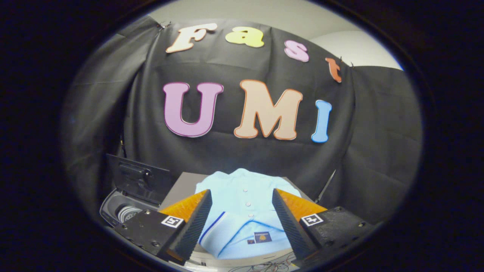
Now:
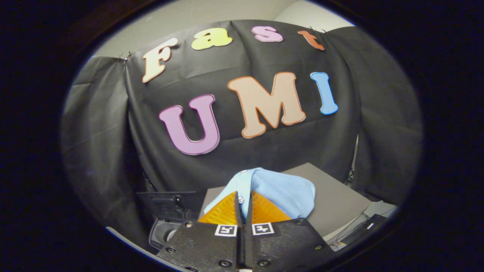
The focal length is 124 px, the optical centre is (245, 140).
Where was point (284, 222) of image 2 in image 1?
on the gripper
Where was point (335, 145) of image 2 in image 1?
[312, 172]
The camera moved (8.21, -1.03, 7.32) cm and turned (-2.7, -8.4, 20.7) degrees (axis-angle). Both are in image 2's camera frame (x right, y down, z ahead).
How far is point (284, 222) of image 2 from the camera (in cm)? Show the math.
In image 1: it moves with the camera, so can't triangulate
Depth by eye ≈ 6.2 cm
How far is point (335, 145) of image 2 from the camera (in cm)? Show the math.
In image 1: (312, 172)
Lens distortion: too large to triangulate
Depth by eye ≈ 57.5 cm
